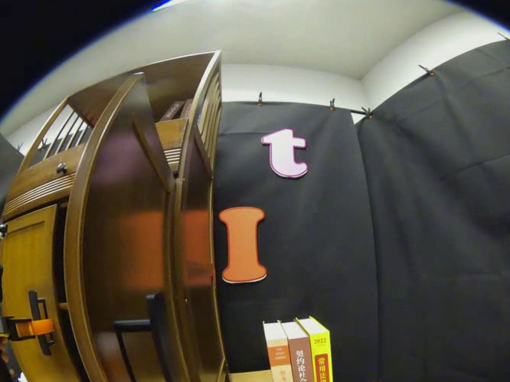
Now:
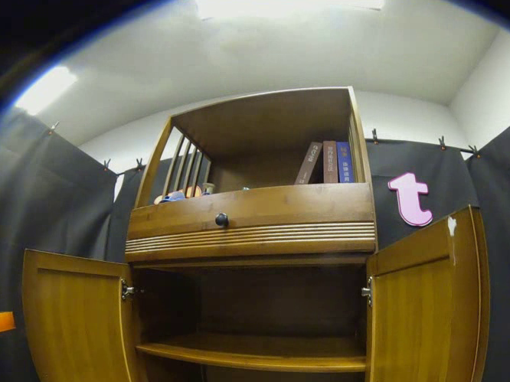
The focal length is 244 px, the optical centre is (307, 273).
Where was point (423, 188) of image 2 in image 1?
[300, 143]
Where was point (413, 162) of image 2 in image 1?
[295, 121]
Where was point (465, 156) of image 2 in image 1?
[356, 117]
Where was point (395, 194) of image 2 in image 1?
[268, 147]
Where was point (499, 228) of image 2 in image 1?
[383, 181]
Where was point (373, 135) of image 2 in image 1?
[258, 98]
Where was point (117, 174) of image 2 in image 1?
[25, 154]
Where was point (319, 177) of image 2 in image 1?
hidden
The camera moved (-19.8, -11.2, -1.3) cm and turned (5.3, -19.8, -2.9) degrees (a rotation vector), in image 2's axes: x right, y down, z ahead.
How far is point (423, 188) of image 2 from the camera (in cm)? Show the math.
In image 1: (300, 143)
Lens distortion: too large to triangulate
Depth: about 94.4 cm
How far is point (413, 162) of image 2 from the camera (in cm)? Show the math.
In image 1: (295, 121)
Lens distortion: too large to triangulate
Depth: about 97.9 cm
